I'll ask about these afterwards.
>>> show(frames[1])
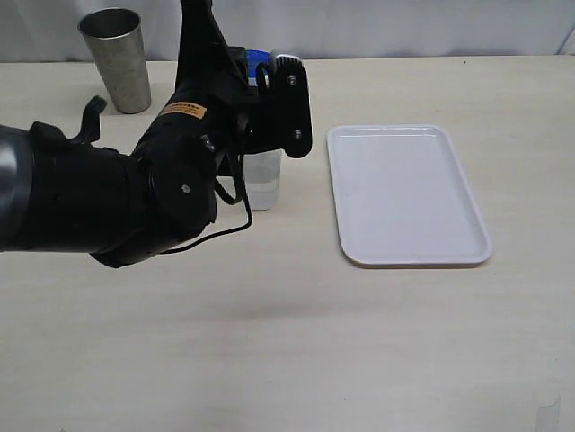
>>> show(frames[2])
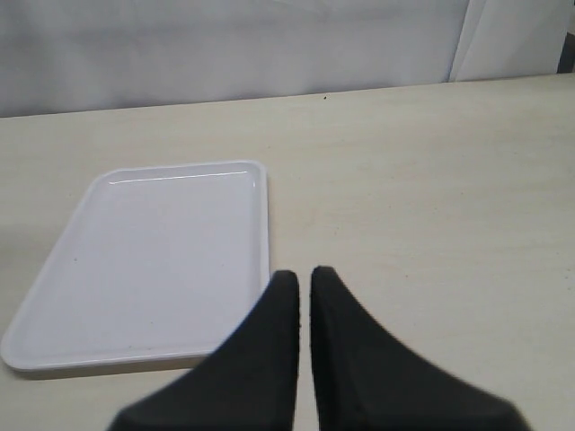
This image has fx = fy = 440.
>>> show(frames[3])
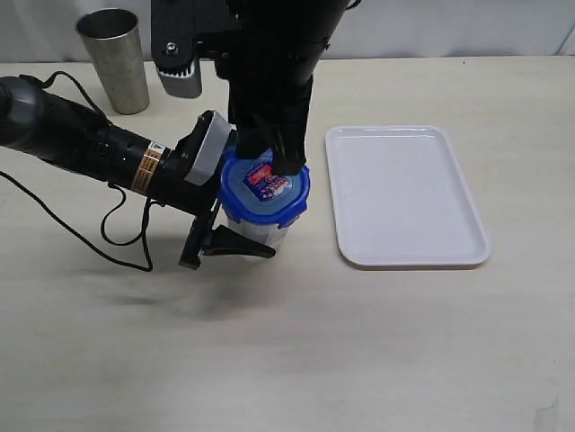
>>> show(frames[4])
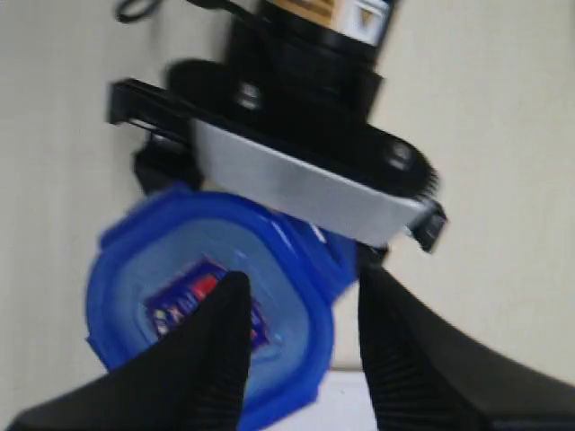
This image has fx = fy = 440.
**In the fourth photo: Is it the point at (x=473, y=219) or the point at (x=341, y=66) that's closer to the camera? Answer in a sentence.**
The closer one is the point at (x=341, y=66).

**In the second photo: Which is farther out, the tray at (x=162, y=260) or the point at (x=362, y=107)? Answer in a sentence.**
The point at (x=362, y=107) lies farther out.

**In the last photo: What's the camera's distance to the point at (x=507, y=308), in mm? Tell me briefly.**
Depth: 401 mm.

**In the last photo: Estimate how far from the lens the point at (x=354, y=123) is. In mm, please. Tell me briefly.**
Roughly 133 mm from the viewpoint.

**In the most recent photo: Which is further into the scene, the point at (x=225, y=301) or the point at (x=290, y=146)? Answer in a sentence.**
The point at (x=290, y=146) is deeper.

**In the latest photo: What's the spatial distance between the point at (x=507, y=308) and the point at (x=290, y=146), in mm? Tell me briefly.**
Approximately 352 mm.

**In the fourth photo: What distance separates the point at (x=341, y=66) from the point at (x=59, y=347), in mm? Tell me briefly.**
Somewhere around 271 mm.

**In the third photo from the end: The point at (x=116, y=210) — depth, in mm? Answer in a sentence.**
The point at (x=116, y=210) sits about 481 mm away.

